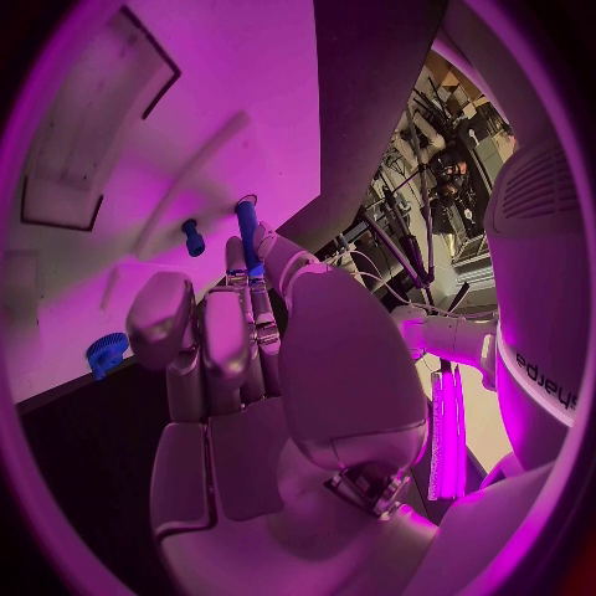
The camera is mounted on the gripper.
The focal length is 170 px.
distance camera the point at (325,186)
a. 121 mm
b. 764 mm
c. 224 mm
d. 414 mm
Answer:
c.
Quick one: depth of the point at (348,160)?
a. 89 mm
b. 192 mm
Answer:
b.
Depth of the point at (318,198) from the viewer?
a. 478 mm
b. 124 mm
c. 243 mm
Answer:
c.
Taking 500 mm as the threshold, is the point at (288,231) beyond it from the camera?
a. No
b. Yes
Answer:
a.
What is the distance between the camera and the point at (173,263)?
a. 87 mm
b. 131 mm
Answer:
b.
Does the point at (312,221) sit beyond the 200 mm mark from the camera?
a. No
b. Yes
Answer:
b.
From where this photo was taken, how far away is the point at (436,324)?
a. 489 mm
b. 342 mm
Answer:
b.
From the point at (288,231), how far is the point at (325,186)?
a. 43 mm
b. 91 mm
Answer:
b.
